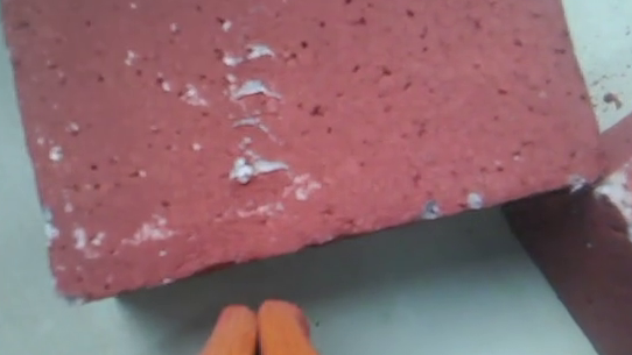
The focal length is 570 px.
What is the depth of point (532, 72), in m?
0.119
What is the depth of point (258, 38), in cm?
11.7
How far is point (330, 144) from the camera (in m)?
0.114
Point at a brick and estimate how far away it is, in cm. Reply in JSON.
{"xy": [288, 105], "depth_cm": 11.5}
